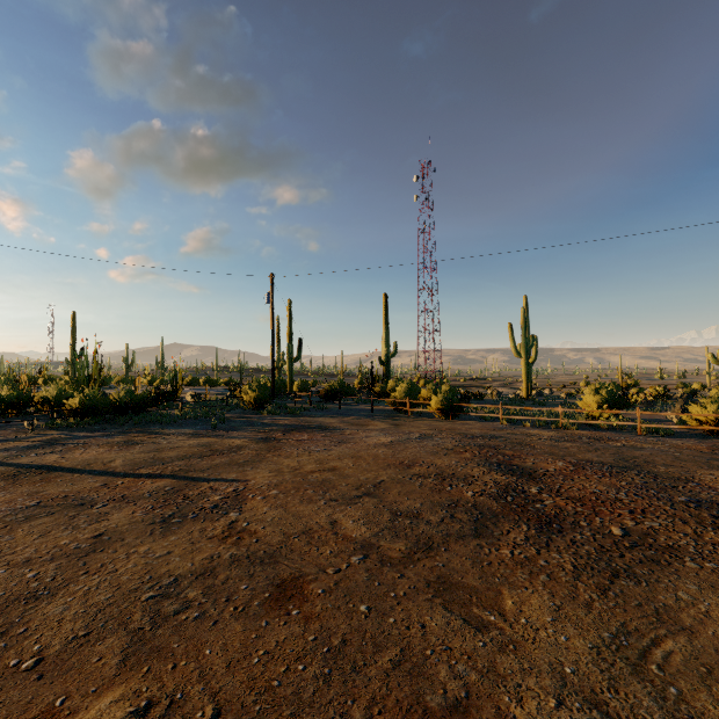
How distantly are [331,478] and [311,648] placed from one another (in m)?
4.53

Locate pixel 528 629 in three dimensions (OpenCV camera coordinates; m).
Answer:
(1.38, 2.22, 3.04)

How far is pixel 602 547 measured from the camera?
4403mm

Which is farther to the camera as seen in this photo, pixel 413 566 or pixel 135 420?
pixel 135 420

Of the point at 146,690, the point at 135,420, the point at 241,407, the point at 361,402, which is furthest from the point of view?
the point at 361,402

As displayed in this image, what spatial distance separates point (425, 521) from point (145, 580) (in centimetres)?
341

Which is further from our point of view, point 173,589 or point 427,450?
point 427,450

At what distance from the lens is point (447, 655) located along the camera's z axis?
9.07 ft

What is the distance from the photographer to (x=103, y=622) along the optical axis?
10.6ft

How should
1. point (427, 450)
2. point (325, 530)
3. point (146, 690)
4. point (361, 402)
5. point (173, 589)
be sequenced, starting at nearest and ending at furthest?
1. point (146, 690)
2. point (173, 589)
3. point (325, 530)
4. point (427, 450)
5. point (361, 402)

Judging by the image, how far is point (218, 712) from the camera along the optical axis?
2.33 meters

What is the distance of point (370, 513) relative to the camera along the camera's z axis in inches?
215

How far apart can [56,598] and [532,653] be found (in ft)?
14.1

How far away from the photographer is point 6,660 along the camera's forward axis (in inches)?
111

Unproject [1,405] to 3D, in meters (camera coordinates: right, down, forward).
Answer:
(-17.19, 2.28, 17.78)

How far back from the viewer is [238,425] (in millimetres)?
16020

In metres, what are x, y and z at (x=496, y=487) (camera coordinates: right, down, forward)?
(2.44, 2.31, 6.61)

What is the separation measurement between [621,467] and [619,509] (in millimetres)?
2719

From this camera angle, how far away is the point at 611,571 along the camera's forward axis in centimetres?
389

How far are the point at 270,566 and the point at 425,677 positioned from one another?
6.82ft

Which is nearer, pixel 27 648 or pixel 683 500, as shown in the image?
pixel 27 648

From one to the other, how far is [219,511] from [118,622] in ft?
8.36

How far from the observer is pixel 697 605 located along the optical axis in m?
3.34
